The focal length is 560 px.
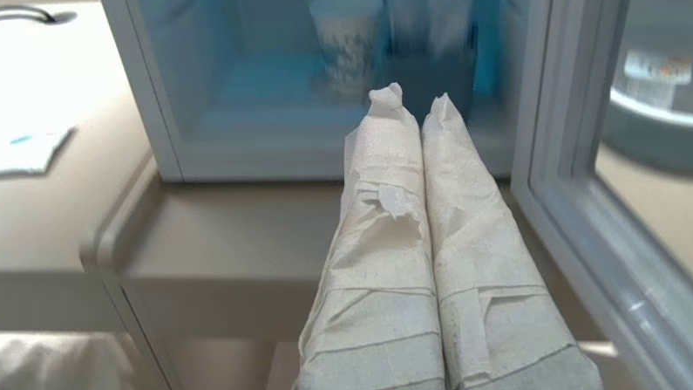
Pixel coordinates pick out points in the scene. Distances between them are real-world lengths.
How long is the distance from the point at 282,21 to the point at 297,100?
12.7 centimetres

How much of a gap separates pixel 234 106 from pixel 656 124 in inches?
16.84

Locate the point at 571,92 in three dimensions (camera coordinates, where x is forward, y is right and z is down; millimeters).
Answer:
(391, 159, -72)

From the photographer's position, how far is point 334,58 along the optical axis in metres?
0.584

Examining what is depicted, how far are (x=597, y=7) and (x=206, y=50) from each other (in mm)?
389

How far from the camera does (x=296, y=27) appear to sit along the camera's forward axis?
674 millimetres

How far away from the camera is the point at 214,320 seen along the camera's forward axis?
543 millimetres

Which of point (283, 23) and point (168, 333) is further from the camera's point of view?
point (283, 23)

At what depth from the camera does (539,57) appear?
404 mm

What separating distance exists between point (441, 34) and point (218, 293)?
30.1cm

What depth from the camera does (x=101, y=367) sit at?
32.29 inches

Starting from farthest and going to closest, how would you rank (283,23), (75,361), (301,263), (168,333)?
(75,361) > (283,23) > (168,333) > (301,263)

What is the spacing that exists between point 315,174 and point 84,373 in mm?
513

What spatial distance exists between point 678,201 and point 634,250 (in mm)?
179

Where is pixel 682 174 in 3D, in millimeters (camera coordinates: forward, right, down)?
(549, 335, -21)

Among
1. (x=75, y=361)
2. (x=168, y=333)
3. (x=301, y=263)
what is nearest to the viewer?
(x=301, y=263)

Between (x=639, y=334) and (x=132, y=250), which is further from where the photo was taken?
(x=132, y=250)

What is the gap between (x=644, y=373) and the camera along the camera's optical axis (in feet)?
1.133

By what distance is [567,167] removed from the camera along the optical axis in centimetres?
43.4

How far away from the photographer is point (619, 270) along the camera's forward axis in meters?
0.376

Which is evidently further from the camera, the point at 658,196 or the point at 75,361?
the point at 75,361

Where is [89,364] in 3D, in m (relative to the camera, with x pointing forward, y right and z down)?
(0.822, -0.362, 0.238)

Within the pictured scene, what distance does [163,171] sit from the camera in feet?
1.891
